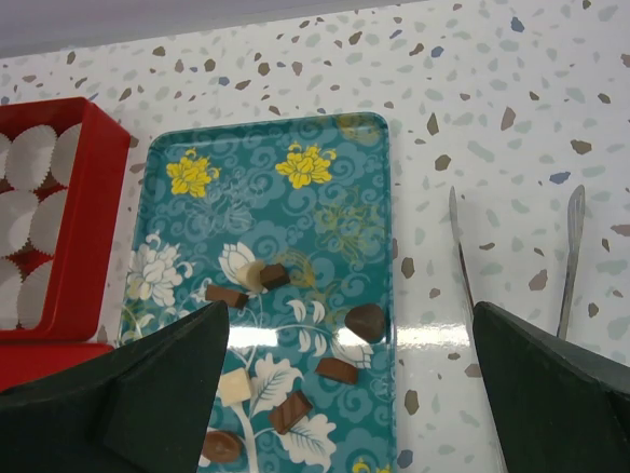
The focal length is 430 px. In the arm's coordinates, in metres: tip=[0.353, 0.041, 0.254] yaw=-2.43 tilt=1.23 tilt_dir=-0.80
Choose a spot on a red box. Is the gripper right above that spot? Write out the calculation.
Red box: at (84, 241)
Where the gripper would land: (401, 373)
Offset right in the image ≈ -0.304 m
Offset up in the image ≈ 0.126 m
Image right, in the arm's axes = (cos(yaw), sin(yaw)) = (cos(-2.43), sin(-2.43)) = (-0.757, -0.653)
Image up, in the arm's axes = (-sin(yaw), cos(yaw)) = (0.653, -0.757)
Move = offset right × image right + offset up × image up = -0.304 × (-0.757, -0.653) + 0.126 × (0.653, -0.757) = (0.312, 0.103) m
Target = tip + move = (0.353, 0.041) + (0.312, 0.103) = (0.665, 0.144) m
Distance to move = √(0.312² + 0.103²) = 0.329 m
Lined up (within 0.02 m)? 0.329 ≥ 0.02, so no
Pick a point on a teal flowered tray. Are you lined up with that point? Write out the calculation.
Teal flowered tray: at (291, 192)
Where the gripper would land: (401, 373)
Offset right in the image ≈ -0.103 m
Offset up in the image ≈ 0.180 m
Image right, in the arm's axes = (cos(yaw), sin(yaw)) = (cos(-2.43), sin(-2.43)) = (-0.757, -0.653)
Image up, in the arm's axes = (-sin(yaw), cos(yaw)) = (0.653, -0.757)
Move = offset right × image right + offset up × image up = -0.103 × (-0.757, -0.653) + 0.180 × (0.653, -0.757) = (0.196, -0.069) m
Target = tip + move = (0.353, 0.041) + (0.196, -0.069) = (0.549, -0.028) m
Distance to move = √(0.196² + (-0.069)²) = 0.208 m
Lined up (within 0.02 m)? 0.208 ≥ 0.02, so no
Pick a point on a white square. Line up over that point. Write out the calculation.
White square: at (233, 384)
Where the gripper would land: (401, 373)
Offset right in the image ≈ -0.145 m
Offset up in the image ≈ -0.009 m
Image right, in the arm's axes = (cos(yaw), sin(yaw)) = (cos(-2.43), sin(-2.43)) = (-0.757, -0.653)
Image up, in the arm's axes = (-sin(yaw), cos(yaw)) = (0.653, -0.757)
Move = offset right × image right + offset up × image up = -0.145 × (-0.757, -0.653) + (-0.009) × (0.653, -0.757) = (0.104, 0.101) m
Target = tip + move = (0.353, 0.041) + (0.104, 0.101) = (0.457, 0.142) m
Distance to move = √(0.104² + 0.101²) = 0.145 m
Lined up before the move (within 0.02 m)? 0.145 ≥ 0.02, so no
